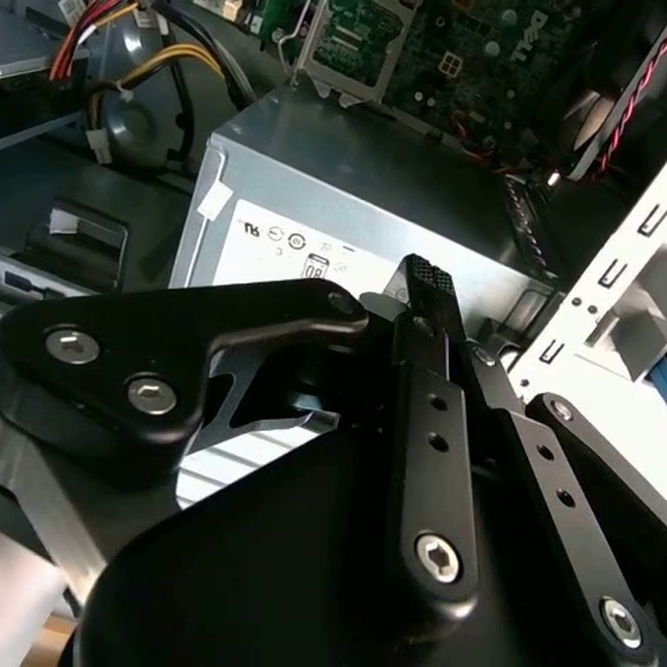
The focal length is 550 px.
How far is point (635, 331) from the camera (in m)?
0.395
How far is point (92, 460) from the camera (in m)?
0.069
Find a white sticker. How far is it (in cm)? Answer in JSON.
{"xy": [220, 193], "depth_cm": 20.1}
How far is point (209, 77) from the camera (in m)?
0.319
